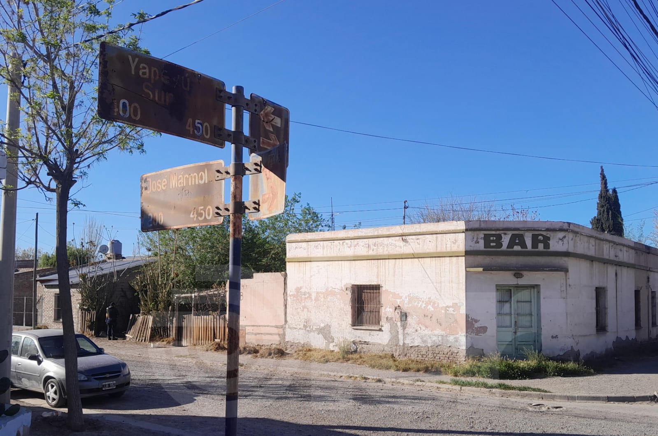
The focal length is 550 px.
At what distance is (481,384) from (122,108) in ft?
35.5

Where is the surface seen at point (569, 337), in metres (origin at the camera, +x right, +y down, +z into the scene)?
(6.68, 3.32, 15.30)

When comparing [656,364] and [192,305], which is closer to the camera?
[656,364]

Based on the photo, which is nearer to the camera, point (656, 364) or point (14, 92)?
point (14, 92)

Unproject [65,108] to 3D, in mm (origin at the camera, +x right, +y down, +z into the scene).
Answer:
(-4012, -1665, 8367)

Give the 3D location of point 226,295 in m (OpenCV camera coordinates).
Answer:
(-4.11, 3.09, 21.95)

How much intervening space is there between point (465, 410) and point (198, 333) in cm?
1314

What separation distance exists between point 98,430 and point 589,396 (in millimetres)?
9601

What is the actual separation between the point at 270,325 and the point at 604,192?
29.0m

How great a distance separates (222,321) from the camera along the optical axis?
20.2 meters

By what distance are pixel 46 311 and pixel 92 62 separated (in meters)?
25.9

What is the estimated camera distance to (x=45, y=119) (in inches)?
328

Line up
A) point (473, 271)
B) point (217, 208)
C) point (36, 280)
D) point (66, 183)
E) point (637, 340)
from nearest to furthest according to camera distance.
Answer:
point (217, 208), point (66, 183), point (473, 271), point (637, 340), point (36, 280)

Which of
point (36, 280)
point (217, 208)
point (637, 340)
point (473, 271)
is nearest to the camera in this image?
point (217, 208)

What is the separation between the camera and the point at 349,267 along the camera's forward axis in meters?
17.8

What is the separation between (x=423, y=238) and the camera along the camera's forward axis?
16297 mm

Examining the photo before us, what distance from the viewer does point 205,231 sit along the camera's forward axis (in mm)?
26953

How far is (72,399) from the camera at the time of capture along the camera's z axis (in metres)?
8.03

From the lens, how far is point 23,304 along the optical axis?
3300 centimetres

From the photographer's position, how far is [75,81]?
8469 millimetres

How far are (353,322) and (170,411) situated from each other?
330 inches

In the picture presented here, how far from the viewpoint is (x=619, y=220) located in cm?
3781

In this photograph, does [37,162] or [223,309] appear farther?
[223,309]
